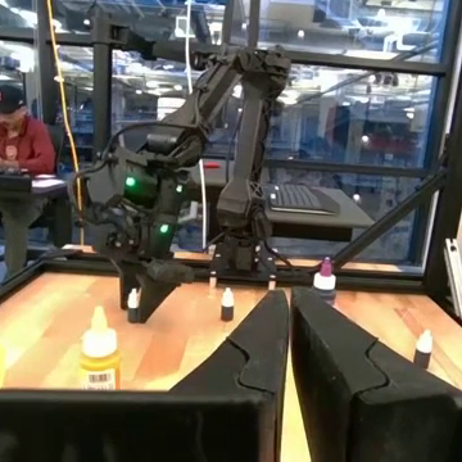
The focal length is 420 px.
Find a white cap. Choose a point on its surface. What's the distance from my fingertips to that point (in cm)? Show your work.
Where the fingertips would meet: pixel (291, 307), depth ~ 11.0 cm
White cap: pixel (102, 335), depth ~ 35.7 cm
Forward = object depth - fingertip depth = 35.7 - 11.0 = 24.7 cm
Right of the fingertips ~ -14.0 cm
Down from the fingertips ~ 6.8 cm
Total distance = sqrt(forward**2 + right**2 + down**2) = sqrt(24.7**2 + (-14.0)**2 + 6.8**2) = 29.2 cm
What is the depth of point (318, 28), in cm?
304.7
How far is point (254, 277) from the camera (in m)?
0.75
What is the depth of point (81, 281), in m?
0.72
